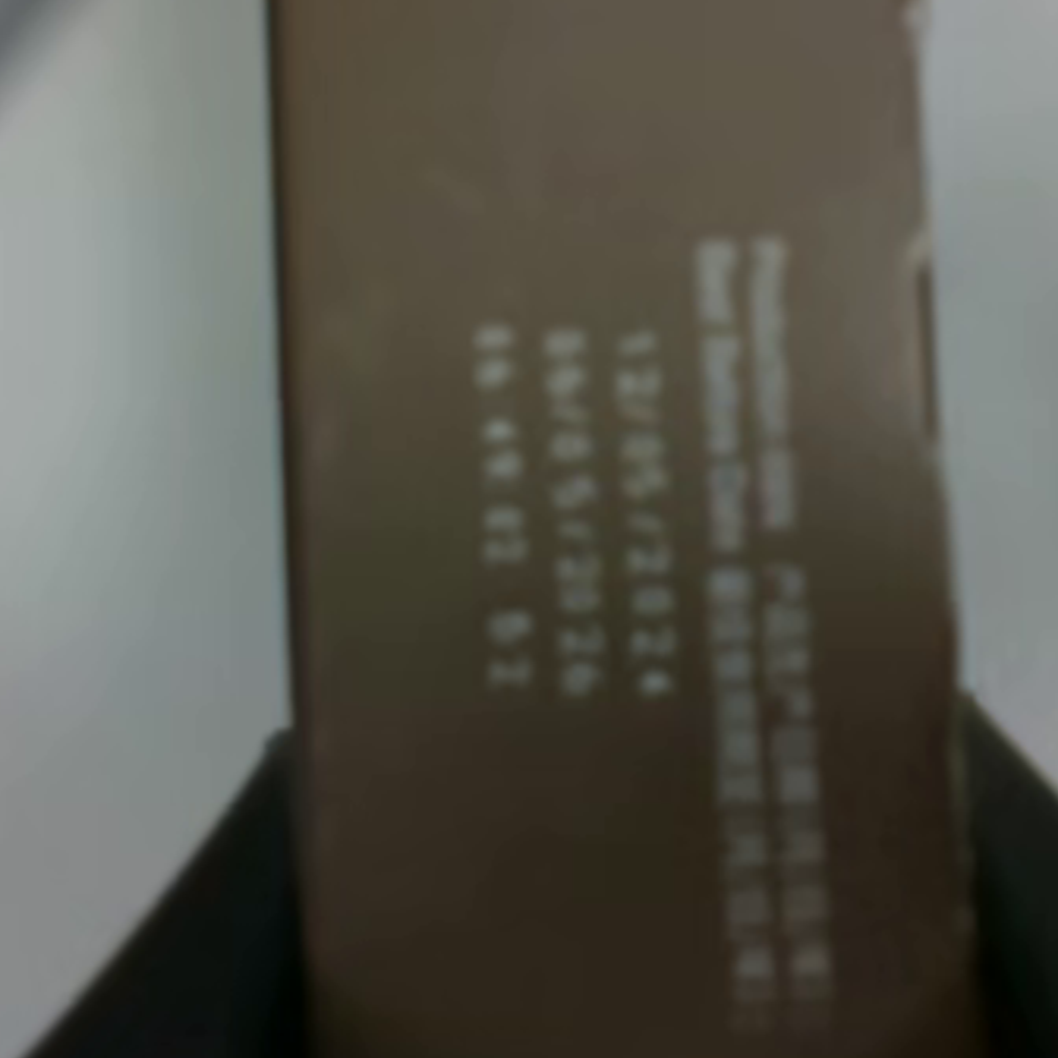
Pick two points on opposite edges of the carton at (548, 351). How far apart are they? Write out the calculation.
Actual size ~ 3.1 cm
Edge pixels: (280, 363), (934, 335)
Size in the image = sqrt((934 - 280)**2 + (363 - 335)**2) = 655 px
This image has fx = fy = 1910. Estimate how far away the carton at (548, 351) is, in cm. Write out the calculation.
Distance from the camera = focal length * actual size / size in the image = 1910 * 3.1 / 655 = 9.0 cm
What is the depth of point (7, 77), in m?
0.225
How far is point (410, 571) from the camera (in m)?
0.091
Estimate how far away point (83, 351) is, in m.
0.218
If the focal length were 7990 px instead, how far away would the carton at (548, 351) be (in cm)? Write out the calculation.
Distance from the camera = focal length * actual size / size in the image = 7990 * 3.1 / 655 = 37.8 cm
